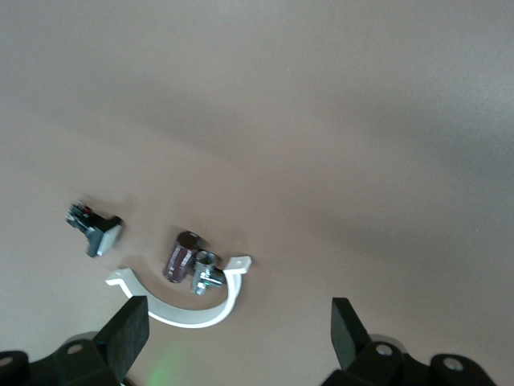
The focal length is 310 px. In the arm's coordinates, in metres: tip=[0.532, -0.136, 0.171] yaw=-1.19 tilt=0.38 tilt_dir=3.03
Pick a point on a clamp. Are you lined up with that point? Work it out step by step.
Clamp: at (189, 319)
Going straight down, the gripper lands at: (280, 187)
Offset right in the image ≈ -0.121 m
Offset up in the image ≈ -0.196 m
Image right, in the arm's axes = (cos(yaw), sin(yaw)) = (cos(-1.19), sin(-1.19)) = (0.372, -0.928)
Image up, in the arm's axes = (-sin(yaw), cos(yaw)) = (0.928, 0.372)
Move = offset right × image right + offset up × image up = -0.121 × (0.372, -0.928) + (-0.196) × (0.928, 0.372) = (-0.227, 0.039) m
New position = tip + move = (0.532, -0.136) + (-0.227, 0.039) = (0.305, -0.097) m
Length of the move = √((-0.227)² + 0.039²) = 0.230 m
Lined up (within 0.02 m)? 0.230 ≥ 0.02, so no
